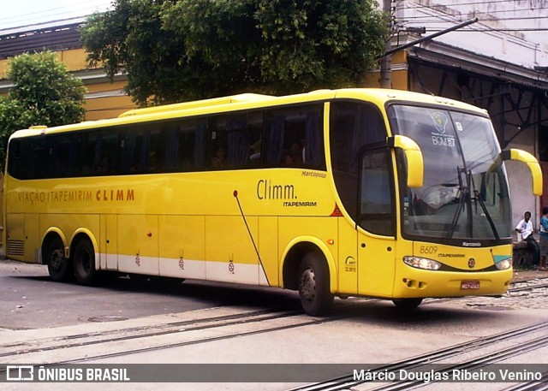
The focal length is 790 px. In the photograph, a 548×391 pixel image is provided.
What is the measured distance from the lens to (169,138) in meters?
15.4

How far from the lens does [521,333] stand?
10703 mm

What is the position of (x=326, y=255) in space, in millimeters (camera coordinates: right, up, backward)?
(814, -927, -12250)

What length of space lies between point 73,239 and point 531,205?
19.5 meters

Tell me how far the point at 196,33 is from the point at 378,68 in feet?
20.0

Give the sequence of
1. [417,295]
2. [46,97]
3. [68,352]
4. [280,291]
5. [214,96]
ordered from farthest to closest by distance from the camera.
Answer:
[46,97], [214,96], [280,291], [417,295], [68,352]

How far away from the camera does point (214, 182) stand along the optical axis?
14.3 m

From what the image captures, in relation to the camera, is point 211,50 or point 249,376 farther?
point 211,50

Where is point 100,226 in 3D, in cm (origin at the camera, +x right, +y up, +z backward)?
(-376, -67, -1720)

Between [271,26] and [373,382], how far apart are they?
1284cm

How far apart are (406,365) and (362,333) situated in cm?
241

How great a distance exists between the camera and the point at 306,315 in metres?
12.8

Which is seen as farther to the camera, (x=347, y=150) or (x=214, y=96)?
(x=214, y=96)

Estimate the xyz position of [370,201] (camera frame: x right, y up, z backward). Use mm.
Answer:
(1425, -89, -11719)

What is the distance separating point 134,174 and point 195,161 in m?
2.08

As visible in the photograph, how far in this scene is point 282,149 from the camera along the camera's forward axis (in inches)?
518

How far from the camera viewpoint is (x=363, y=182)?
38.8ft

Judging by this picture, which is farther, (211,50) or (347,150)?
(211,50)

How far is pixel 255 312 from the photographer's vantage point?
13.2m

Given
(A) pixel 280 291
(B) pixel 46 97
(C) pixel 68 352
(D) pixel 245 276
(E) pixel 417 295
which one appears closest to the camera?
(C) pixel 68 352

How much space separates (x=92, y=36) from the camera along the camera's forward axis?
23.0 metres

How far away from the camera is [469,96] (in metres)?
25.9

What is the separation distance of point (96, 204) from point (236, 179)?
15.4ft
